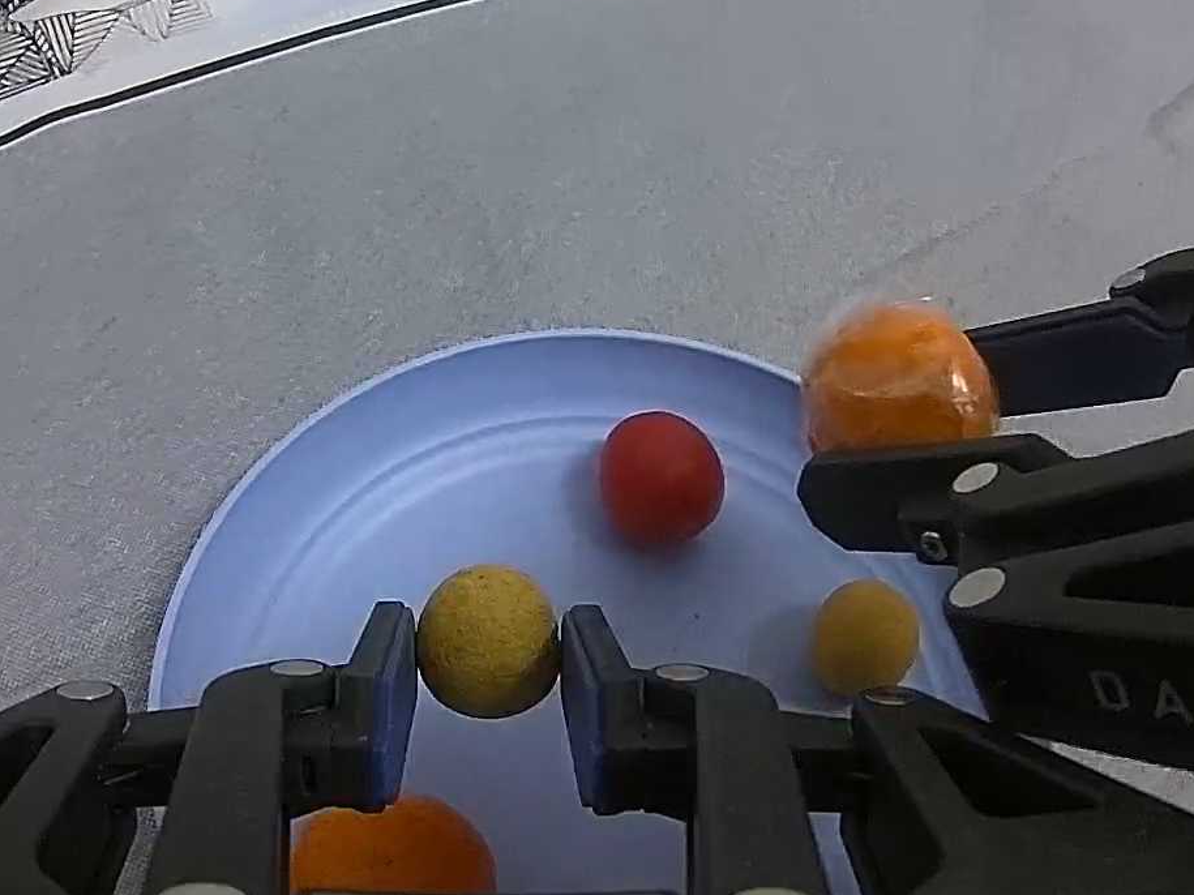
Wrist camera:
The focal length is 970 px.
**Question:** If the robot picked up the small round yellow-brown fruit seen at (487, 629) and set it down at the red cherry tomato seen at (660, 470), would the object move farther from the camera or closer to the camera?
**Answer:** farther

**Question:** Would the red cherry tomato seen at (660, 470) be narrow enough for fingers opened to 10 millimeters? (Y/N)
**Answer:** N

**Question:** If the robot picked up the small round yellow-brown fruit seen at (487, 629), which way would it have to carry it in the image to reach the red cherry tomato seen at (660, 470), down or up?
**Answer:** up

